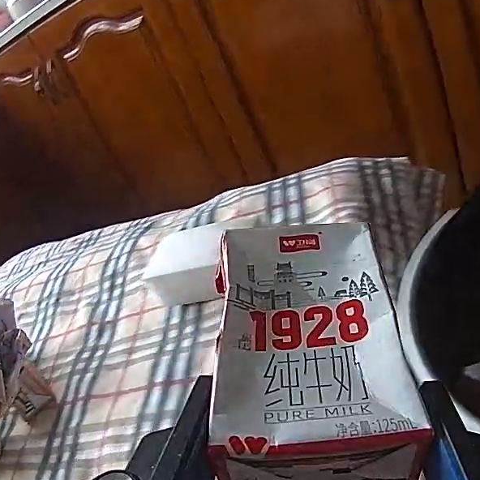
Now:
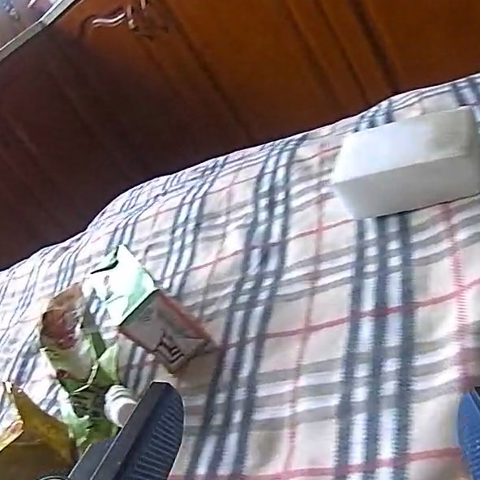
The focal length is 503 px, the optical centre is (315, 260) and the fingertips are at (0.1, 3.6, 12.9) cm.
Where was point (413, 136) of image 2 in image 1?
[208, 242]
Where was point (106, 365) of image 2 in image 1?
out of view
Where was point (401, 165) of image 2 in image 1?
[193, 267]
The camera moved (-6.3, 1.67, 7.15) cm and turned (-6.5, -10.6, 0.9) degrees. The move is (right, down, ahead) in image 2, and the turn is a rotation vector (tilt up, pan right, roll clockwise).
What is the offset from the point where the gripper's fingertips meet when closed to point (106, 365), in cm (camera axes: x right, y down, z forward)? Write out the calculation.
Match in image 1: out of view, so can't triangulate
Estimated depth: about 25.8 cm
Right of the camera: about -11.6 cm
Down from the camera: about 5.8 cm
From the fingertips = (right, down, depth) - fingertips = (-11.6, 5.8, 25.8) - (0.1, 3.6, 12.9) = (-11.7, 2.2, 12.9) cm
Between the fingers? no
